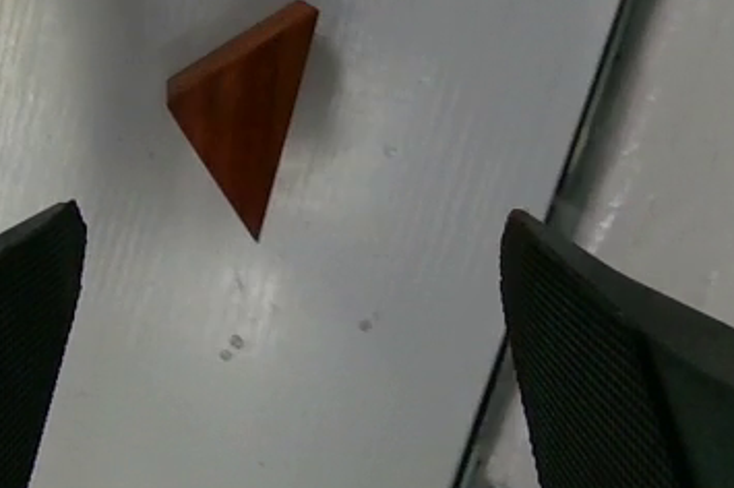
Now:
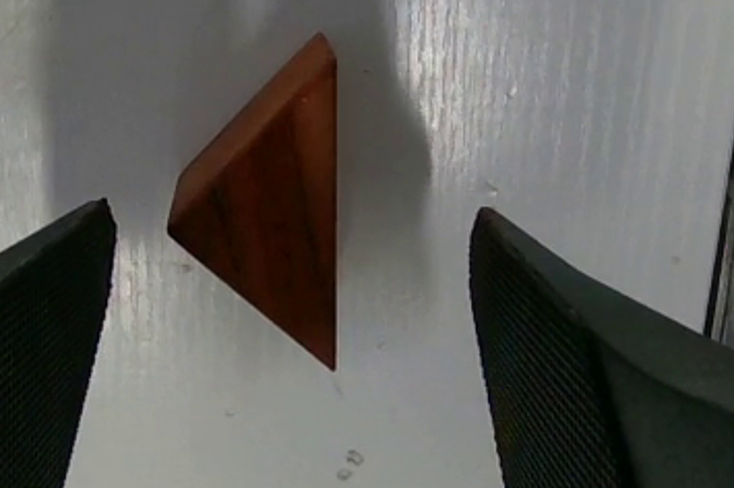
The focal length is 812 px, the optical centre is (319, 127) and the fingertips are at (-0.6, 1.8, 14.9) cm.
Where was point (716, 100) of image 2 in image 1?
[560, 125]
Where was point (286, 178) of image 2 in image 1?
[264, 88]
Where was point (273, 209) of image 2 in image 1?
[248, 107]
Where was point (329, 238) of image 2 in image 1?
[281, 140]
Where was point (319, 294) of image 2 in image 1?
[263, 180]
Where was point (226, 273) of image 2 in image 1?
[202, 149]
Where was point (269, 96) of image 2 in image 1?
[263, 28]
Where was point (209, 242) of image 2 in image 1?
[196, 122]
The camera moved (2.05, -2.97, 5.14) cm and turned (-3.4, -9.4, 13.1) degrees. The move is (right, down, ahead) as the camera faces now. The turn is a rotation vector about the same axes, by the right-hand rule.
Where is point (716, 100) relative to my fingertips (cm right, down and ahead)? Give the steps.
Same point in image 1: (560, 125)
Lens distortion: small
With the camera's turn undone = (560, 125) rotated by (3.4, 9.4, -13.1) degrees = (701, 1)
Shift in y = 1 - 100 = -99 px
Pixels from centre = 1 - 127 = -126 px
Depth = (focal length * move down - pixels from centre * move ahead) / shift = (812 * (-2.97) - (-126) * 5.14) / (-99) = (-2411.64 - (-647.64)) / (-99) = -1764 / (-99) = 17.8 cm
Right of the camera = (x - centre x) * depth / focal length = (716 - 319) * 17.8 / 812 = 8.7 cm
Down from the camera = (y - centre y) * depth / focal length = (100 - 127) * 17.8 / 812 = -0.6 cm
Offset = (right, down, depth) - fingertips = (8.7, -0.6, 17.8) - (-0.6, 1.8, 14.9) = (9.3, -2.4, 2.9) cm
Is that point where the fingertips would close? no
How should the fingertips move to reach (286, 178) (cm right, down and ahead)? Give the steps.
Same point in image 1: (264, 88)
Lens distortion: small
With the camera's turn undone = (264, 88) rotated by (3.4, 9.4, -13.1) degrees = (383, 38)
Shift in y = 38 - 178 = -140 px
Pixels from centre = 38 - 127 = -89 px
Depth = (focal length * move down - pixels from centre * move ahead) / shift = (812 * (-2.97) - (-89) * 5.14) / (-140) = (-2411.64 - (-457.46)) / (-140) = -1954.18 / (-140) = 14.0 cm
Right of the camera = (x - centre x) * depth / focal length = (286 - 319) * 14.0 / 812 = -0.6 cm
Down from the camera = (y - centre y) * depth / focal length = (178 - 127) * 14.0 / 812 = 0.9 cm
Offset = (right, down, depth) - fingertips = (-0.6, 0.9, 14.0) - (-0.6, 1.8, 14.9) = (0.0, -0.9, -0.9) cm
Is that point where the fingertips would close? maybe
